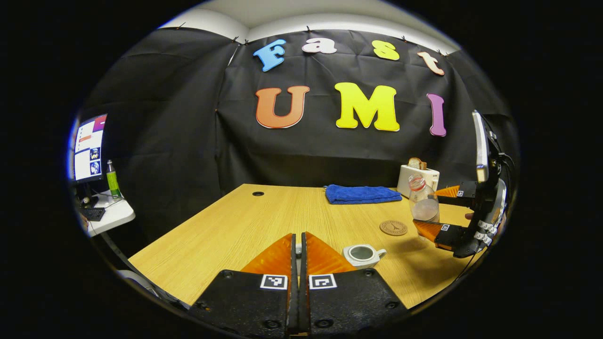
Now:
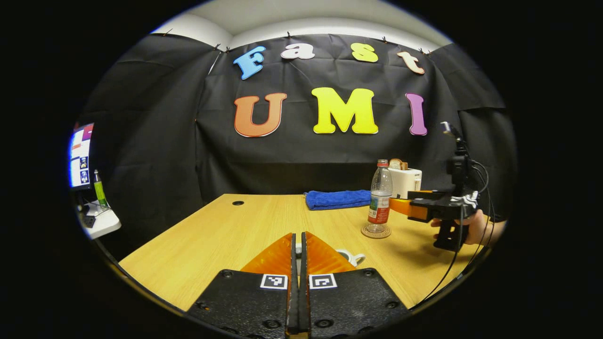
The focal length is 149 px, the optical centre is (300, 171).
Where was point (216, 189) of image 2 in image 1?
[236, 179]
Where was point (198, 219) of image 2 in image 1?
[217, 209]
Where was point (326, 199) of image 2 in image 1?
[346, 194]
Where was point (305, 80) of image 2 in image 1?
[327, 74]
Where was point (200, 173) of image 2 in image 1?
[220, 163]
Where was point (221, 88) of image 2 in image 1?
[242, 80]
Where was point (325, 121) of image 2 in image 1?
[347, 116]
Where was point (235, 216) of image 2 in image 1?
[255, 207]
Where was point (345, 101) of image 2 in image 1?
[367, 98]
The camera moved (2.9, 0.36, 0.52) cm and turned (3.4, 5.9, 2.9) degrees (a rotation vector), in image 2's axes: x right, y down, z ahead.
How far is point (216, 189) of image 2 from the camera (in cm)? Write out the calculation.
Same point in image 1: (236, 179)
Lens distortion: too large to triangulate
Depth by eye ≈ 78.8 cm
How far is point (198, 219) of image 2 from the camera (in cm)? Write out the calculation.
Same point in image 1: (217, 209)
Lens distortion: too large to triangulate
Depth by eye ≈ 38.8 cm
